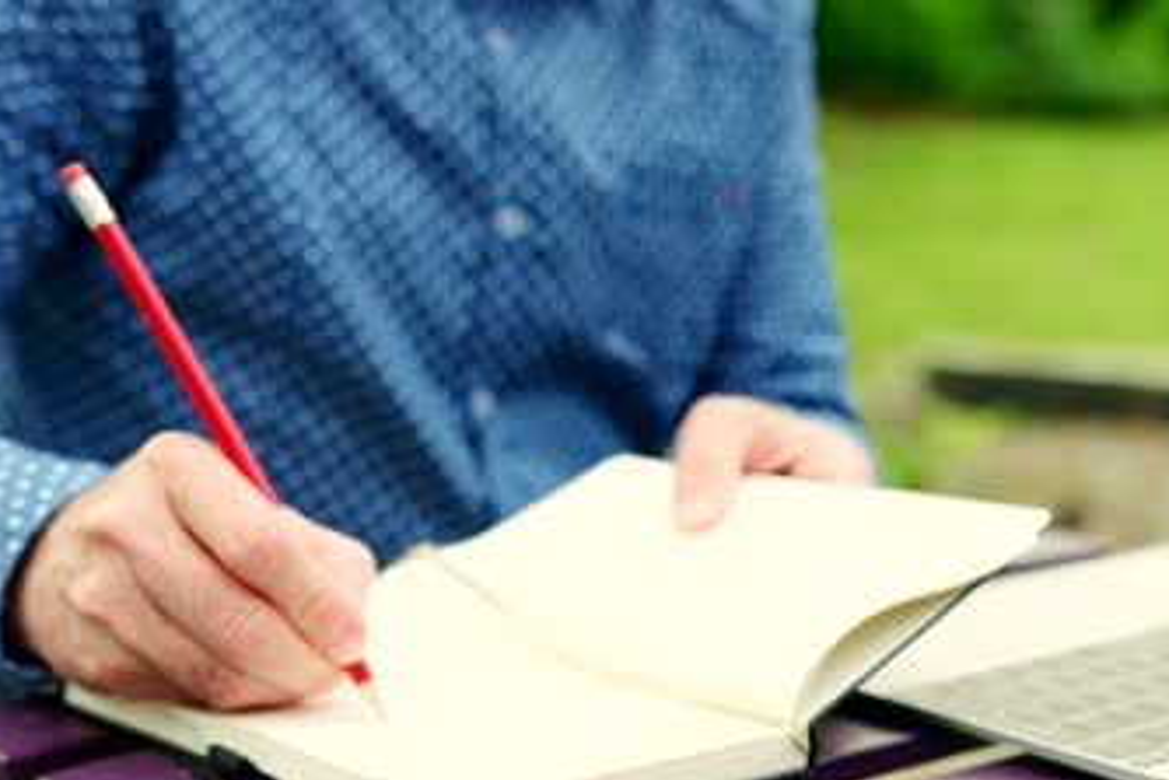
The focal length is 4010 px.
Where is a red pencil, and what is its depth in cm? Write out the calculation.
Location: (176, 351)
Edges: (71, 169), (379, 708)
Span in pixels = sqrt((379 - 71)^2 + (708 - 169)^2) = 621 px
Real span: about 17.0 cm
Depth = focal length * real span / span in pixels = 4010 * 17.0 / 621 = 109.8 cm
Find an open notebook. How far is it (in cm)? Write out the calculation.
Location: (614, 652)
Edges: (82, 708), (1041, 526)
Span in pixels = sqrt((1041 - 82)^2 + (708 - 526)^2) = 976 px
Real span: about 26.6 cm
Depth = focal length * real span / span in pixels = 4010 * 26.6 / 976 = 109.3 cm
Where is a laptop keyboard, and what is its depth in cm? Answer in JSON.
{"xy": [1114, 694], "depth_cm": 113.7}
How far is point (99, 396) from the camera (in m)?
1.362
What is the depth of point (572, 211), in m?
1.405
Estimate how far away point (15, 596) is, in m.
1.163
